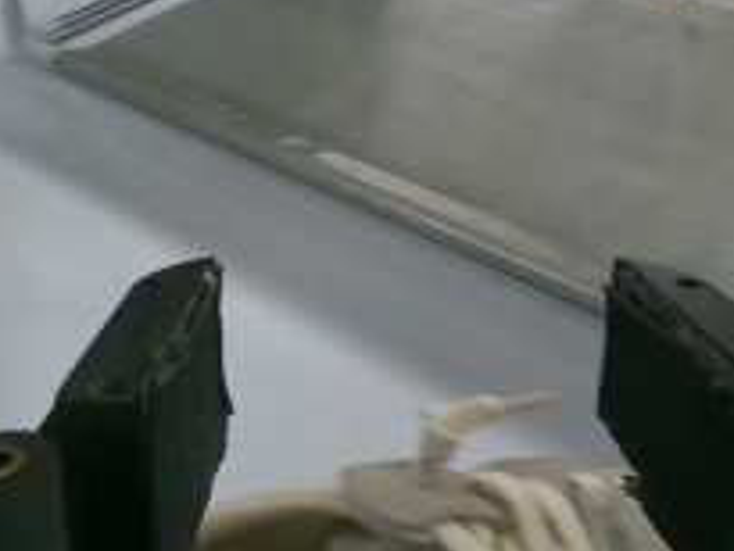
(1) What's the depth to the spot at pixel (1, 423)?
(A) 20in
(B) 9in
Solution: B
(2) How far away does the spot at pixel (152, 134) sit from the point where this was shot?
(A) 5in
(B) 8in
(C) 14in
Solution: C
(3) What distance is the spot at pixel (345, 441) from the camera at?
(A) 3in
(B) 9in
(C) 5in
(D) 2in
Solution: B
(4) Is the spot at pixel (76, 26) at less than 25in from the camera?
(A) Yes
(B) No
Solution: A
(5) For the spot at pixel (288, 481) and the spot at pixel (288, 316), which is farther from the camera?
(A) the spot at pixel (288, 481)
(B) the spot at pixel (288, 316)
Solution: B
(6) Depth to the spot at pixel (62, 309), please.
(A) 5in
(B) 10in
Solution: B
